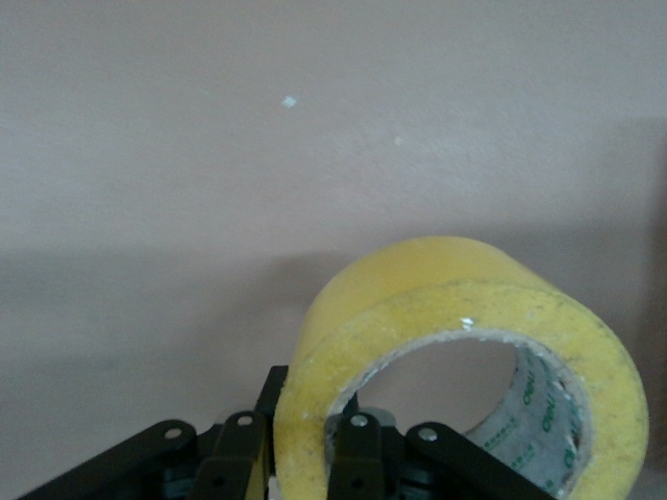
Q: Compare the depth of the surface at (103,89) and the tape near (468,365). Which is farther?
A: The tape near (468,365).
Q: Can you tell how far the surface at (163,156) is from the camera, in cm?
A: 22.8 centimeters.
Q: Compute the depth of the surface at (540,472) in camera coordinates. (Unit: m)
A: 0.136 meters.
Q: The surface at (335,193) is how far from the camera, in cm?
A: 24.8 centimeters.
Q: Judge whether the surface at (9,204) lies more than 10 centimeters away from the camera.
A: Yes.
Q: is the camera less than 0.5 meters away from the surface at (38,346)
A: Yes.
